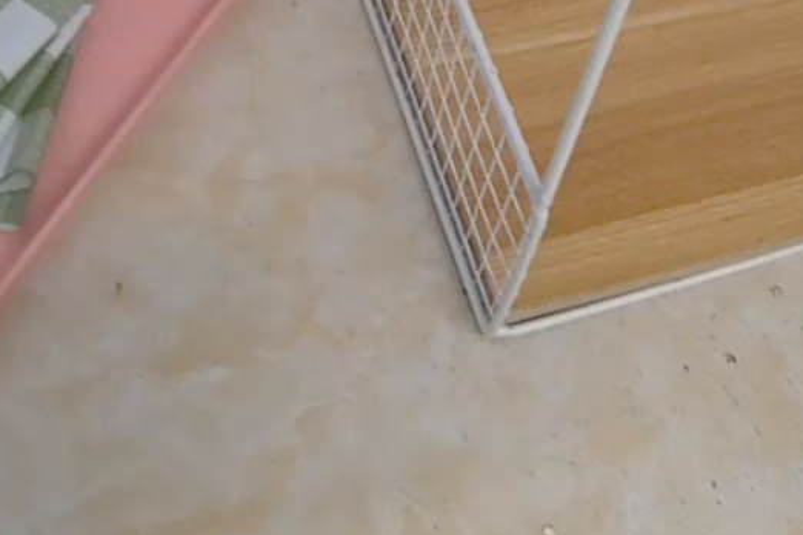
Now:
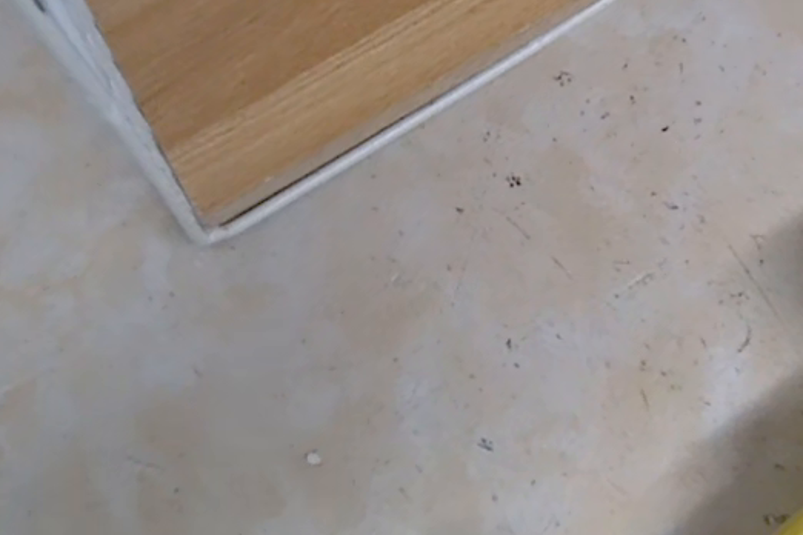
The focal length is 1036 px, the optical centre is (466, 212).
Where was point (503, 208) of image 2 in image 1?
[721, 377]
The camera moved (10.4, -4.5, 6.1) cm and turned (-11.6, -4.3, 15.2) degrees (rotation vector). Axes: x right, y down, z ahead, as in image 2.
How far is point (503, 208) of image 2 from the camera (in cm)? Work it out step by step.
Same point in image 1: (721, 377)
Lens distortion: small, but non-square pixels can throw off triangulation
Estimated depth ≈ 28.7 cm
